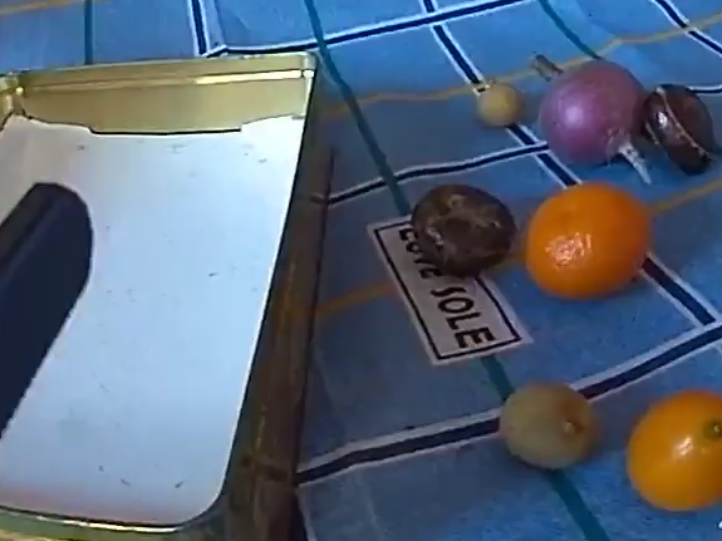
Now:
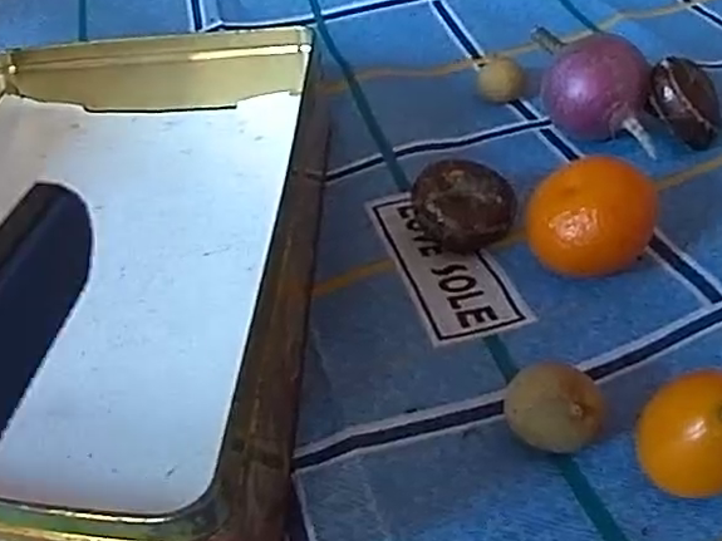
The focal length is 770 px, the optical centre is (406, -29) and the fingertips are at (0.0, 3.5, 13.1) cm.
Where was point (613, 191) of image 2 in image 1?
[608, 216]
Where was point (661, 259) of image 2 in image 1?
[654, 281]
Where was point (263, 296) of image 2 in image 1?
[268, 317]
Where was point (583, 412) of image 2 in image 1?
[575, 430]
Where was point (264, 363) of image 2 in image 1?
[269, 381]
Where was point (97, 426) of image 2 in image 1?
[107, 440]
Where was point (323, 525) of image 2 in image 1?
[325, 537]
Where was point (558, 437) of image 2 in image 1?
[551, 454]
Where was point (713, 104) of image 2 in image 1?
[707, 130]
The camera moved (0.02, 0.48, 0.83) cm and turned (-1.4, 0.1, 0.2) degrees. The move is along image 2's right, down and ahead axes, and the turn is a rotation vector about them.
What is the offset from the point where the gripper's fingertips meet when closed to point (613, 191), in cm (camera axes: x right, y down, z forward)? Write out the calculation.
In image 1: (608, 216)
Lens distortion: too large to triangulate
Depth by eye ≈ 25.1 cm
Right of the camera ≈ 7.1 cm
Down from the camera ≈ 7.6 cm
From the fingertips = (right, down, depth) − fingertips = (7.1, 7.6, 25.1) − (0.0, 3.5, 13.1) = (7.1, 4.1, 12.0) cm
Would closing now pinch that exact spot? no
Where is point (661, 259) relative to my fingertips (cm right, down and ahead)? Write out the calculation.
In image 1: (654, 281)
Lens distortion: too large to triangulate
Depth by eye ≈ 26.0 cm
Right of the camera ≈ 9.4 cm
Down from the camera ≈ 10.7 cm
From the fingertips = (right, down, depth) − fingertips = (9.4, 10.7, 26.0) − (0.0, 3.5, 13.1) = (9.4, 7.2, 12.9) cm
Would closing now pinch that exact spot? no
